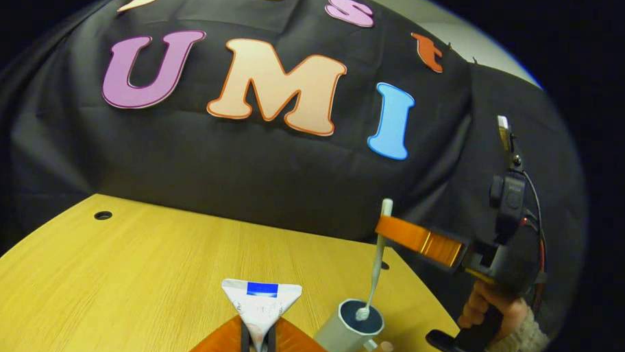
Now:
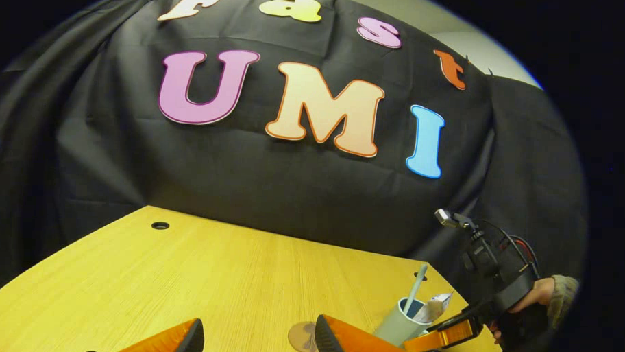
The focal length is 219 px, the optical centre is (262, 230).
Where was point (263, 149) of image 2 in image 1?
[205, 130]
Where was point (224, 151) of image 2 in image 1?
[165, 134]
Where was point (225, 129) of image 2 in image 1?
[167, 111]
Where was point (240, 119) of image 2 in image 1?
[182, 99]
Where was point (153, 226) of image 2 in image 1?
[96, 216]
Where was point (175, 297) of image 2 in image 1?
[106, 293]
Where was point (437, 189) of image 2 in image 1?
[402, 170]
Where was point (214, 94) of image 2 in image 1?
[155, 76]
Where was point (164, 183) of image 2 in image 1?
[108, 171]
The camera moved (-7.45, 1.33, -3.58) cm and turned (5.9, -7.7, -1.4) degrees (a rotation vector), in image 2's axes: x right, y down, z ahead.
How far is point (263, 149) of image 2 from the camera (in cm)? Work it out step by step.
Match in image 1: (205, 130)
Lens distortion: too large to triangulate
Estimated depth ≈ 59.9 cm
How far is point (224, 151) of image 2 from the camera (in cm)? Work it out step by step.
Match in image 1: (165, 134)
Lens distortion: too large to triangulate
Estimated depth ≈ 60.4 cm
